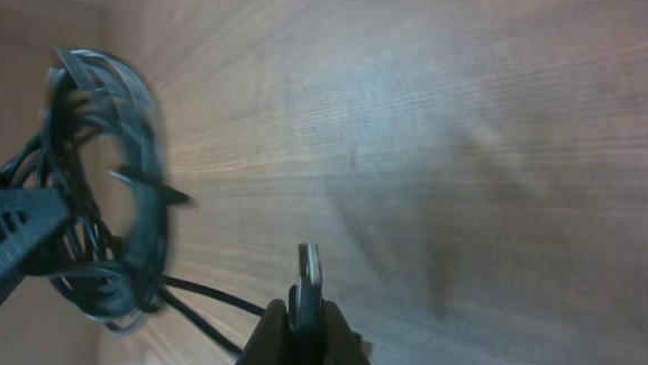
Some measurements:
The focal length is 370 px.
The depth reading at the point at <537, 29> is 14 centimeters.
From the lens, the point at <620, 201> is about 13 centimeters away.
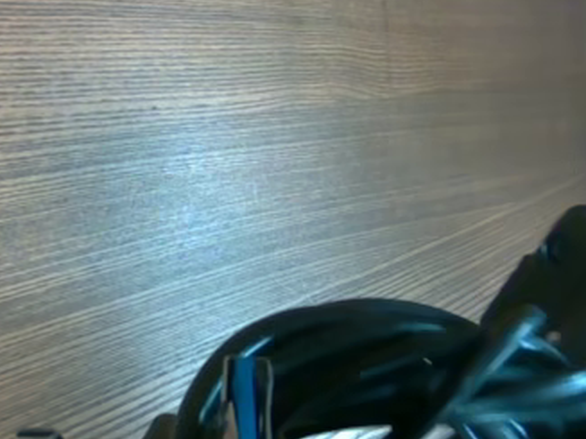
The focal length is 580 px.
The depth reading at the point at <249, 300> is 34 centimeters.
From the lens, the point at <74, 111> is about 26 centimeters away.
